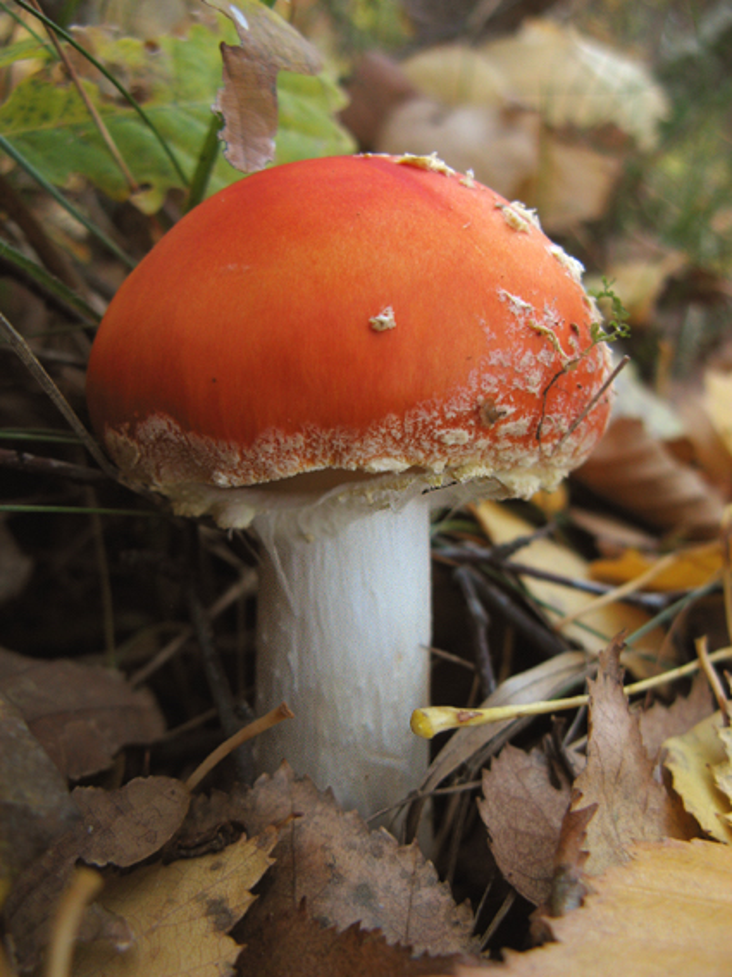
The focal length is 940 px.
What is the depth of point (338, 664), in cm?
15.3
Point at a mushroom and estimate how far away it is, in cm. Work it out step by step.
Position in the image: (347, 419)
Endpoints: (326, 786), (367, 155)
Span in the image = √((367 - 326)² + (786 - 155)²) = 632 px
Real span ≈ 8.9 cm
Depth = focal length × real span / span in the image = 940 × 8.9 / 632 = 13.2 cm
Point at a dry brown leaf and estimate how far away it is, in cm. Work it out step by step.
Position in the image: (348, 871)
Endpoints: (236, 798), (471, 946)
Span in the image = √((471 - 236)² + (946 - 798)²) = 278 px
Real span ≈ 3.9 cm
Depth = focal length × real span / span in the image = 940 × 3.9 / 278 = 13.2 cm
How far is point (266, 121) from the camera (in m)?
0.137
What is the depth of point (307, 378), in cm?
12.2
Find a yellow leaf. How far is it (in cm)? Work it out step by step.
Position in the image: (562, 595)
Endpoints: (477, 505), (653, 652)
Span in the image = √((653 - 477)² + (652 - 505)²) = 229 px
Real span ≈ 4.9 cm
Depth = focal length × real span / span in the image = 940 × 4.9 / 229 = 20.1 cm
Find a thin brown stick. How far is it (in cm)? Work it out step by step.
Position in the image: (238, 741)
Endpoints: (186, 781), (286, 705)
Span in the image = √((286 - 186)² + (781 - 705)²) = 126 px
Real span ≈ 1.8 cm
Depth = focal length × real span / span in the image = 940 × 1.8 / 126 = 13.4 cm
